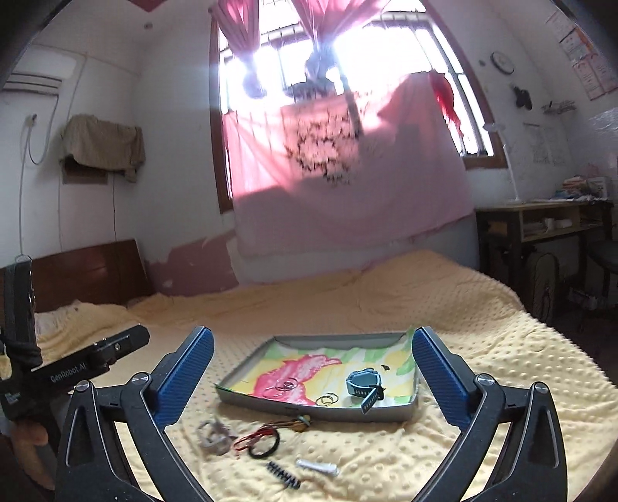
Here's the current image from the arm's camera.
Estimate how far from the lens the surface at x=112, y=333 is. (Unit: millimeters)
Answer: Around 699 mm
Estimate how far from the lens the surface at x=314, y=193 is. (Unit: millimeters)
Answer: Around 1234 mm
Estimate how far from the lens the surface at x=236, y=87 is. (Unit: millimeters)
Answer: Around 1257 mm
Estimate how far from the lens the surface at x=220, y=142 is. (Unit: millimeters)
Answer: Around 1304 mm
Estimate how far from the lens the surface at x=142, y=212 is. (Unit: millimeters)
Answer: Around 1519 mm
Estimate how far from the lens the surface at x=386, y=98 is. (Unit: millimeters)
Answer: Around 1066 mm
